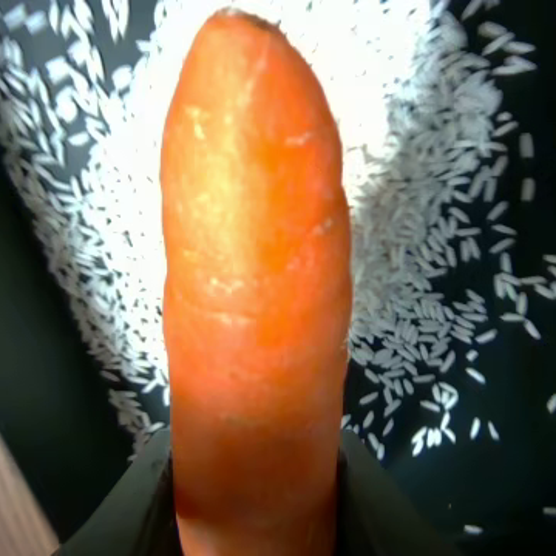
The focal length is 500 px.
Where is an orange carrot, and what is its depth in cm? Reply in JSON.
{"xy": [258, 291], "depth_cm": 6.2}
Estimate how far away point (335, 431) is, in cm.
7.5
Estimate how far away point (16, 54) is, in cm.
13.4
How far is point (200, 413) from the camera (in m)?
0.069
